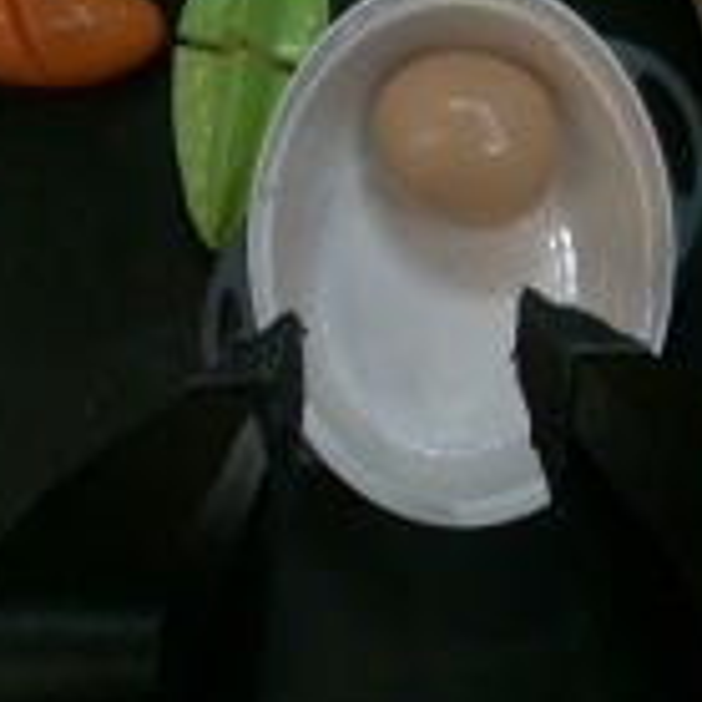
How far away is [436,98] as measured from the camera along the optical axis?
229 mm

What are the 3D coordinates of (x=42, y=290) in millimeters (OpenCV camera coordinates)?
(-102, -15, 265)

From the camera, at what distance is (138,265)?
263mm

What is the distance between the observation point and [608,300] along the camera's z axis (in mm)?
231

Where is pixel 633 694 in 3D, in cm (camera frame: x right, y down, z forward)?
(3.7, 3.4, 10.7)

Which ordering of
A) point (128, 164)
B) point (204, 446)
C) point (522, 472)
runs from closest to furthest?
point (204, 446) < point (522, 472) < point (128, 164)

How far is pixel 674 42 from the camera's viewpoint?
0.837ft

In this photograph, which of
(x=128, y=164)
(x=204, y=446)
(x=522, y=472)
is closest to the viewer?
(x=204, y=446)

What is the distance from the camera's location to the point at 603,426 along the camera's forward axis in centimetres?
10.6

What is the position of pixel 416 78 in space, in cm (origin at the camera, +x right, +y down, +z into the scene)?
(1.9, -6.0, 22.9)

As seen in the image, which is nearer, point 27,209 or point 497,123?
point 497,123

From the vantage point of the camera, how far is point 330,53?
0.215 m

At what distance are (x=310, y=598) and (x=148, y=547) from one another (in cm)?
17.7

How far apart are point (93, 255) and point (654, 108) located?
0.180m

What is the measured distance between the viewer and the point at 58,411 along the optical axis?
0.860ft

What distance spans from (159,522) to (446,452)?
0.171m

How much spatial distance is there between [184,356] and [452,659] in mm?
110

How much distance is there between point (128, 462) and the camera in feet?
0.313

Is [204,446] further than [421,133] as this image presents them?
No

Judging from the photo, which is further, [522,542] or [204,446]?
[522,542]

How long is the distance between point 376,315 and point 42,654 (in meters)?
0.188

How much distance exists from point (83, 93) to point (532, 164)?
6.01 inches

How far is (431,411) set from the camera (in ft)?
0.827
